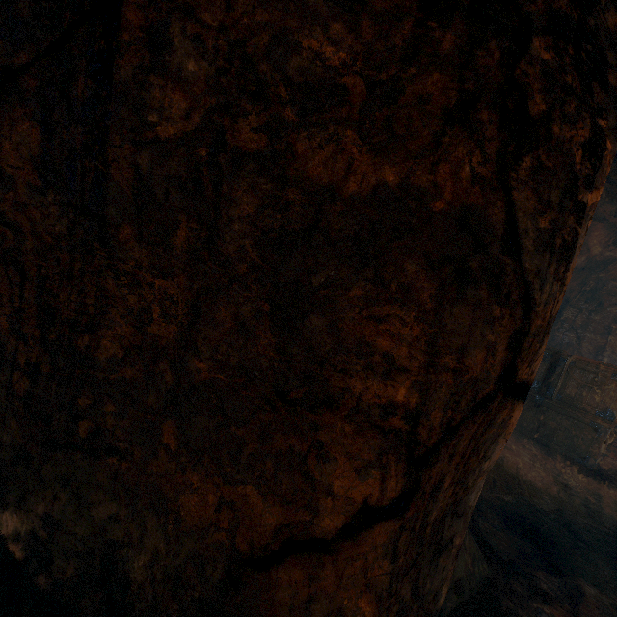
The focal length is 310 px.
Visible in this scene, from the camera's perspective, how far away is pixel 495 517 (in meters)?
3.17

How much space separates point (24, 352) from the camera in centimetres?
169

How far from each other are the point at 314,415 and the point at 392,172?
1.01 m

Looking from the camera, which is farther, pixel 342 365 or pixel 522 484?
pixel 522 484

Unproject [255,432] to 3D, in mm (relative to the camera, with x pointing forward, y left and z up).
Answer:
(1312, 224, -527)

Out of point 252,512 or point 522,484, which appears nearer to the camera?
point 252,512

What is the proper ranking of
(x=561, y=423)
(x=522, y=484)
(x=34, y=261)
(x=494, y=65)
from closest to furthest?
(x=494, y=65)
(x=34, y=261)
(x=522, y=484)
(x=561, y=423)

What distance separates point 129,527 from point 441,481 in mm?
1463

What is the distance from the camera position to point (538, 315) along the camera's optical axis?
128 cm

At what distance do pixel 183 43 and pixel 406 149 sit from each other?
1.01 meters

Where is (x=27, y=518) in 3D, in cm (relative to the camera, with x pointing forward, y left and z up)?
(172, 157, -117)

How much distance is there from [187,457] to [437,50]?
6.34 feet

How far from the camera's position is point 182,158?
133 cm

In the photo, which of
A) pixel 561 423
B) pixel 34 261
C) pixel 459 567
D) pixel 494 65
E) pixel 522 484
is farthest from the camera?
pixel 561 423

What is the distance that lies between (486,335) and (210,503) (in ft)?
4.26

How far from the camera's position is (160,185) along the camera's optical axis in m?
1.38

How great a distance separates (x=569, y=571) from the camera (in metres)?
2.71

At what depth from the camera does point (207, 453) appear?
1346 millimetres

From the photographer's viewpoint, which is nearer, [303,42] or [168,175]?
[303,42]

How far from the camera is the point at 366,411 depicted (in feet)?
3.92

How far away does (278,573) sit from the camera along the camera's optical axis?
114 centimetres

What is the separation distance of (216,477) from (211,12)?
1891 millimetres

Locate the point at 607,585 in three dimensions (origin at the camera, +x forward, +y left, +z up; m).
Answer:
(2.66, -2.58, -2.39)
